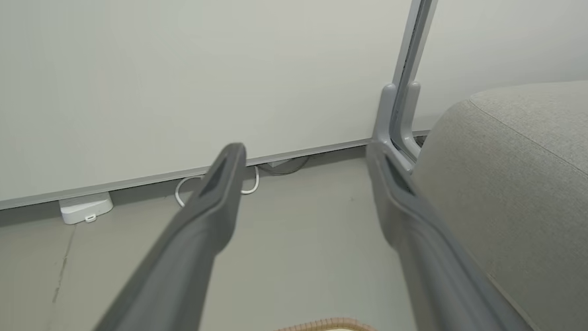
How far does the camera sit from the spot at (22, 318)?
0.550 m
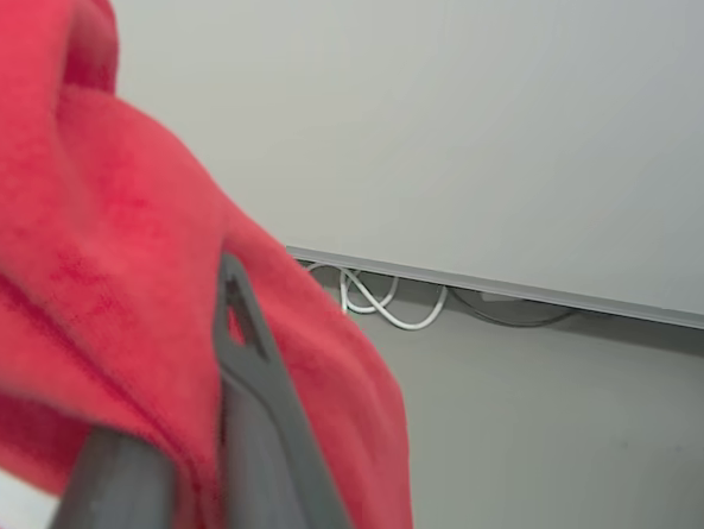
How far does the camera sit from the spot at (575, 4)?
0.537 m
